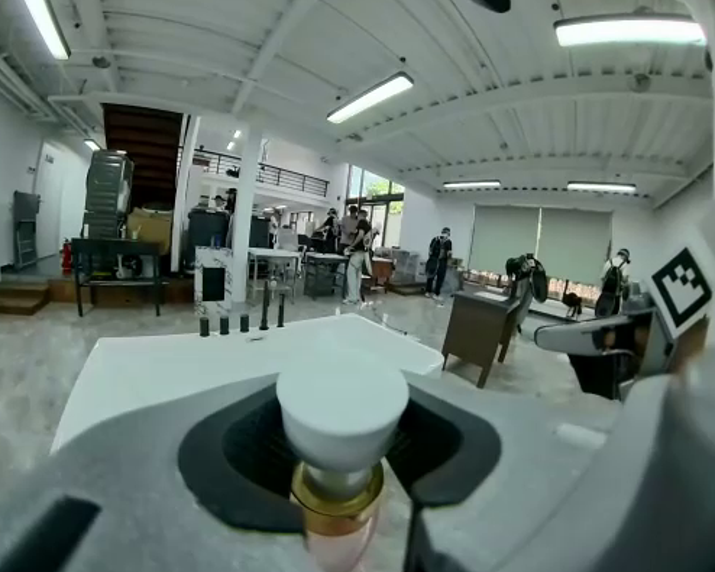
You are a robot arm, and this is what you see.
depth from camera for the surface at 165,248 223.0 cm.
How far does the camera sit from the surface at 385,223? 575.9 cm.
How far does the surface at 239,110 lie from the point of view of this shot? 211.9 cm.
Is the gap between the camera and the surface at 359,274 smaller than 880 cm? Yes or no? Yes.
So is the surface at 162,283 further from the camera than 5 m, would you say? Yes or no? No.
